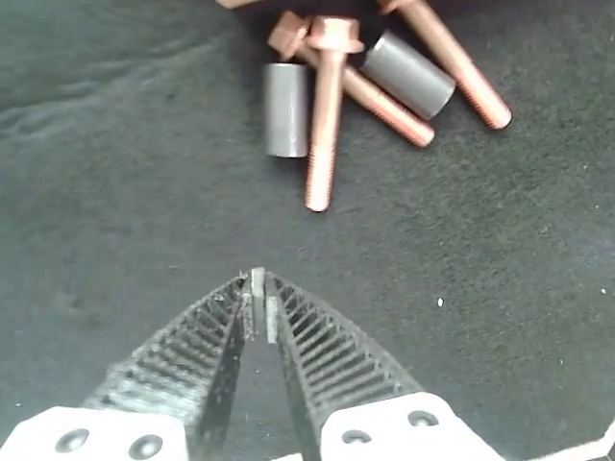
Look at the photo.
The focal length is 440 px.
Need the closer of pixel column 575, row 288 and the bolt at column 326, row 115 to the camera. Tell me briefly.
The bolt at column 326, row 115, by the look of it.
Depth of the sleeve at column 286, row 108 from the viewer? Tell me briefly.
0.166m from the camera.
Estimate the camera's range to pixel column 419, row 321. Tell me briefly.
The depth is 0.201m.
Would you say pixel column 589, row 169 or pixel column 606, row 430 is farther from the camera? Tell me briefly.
Pixel column 606, row 430 is further away.
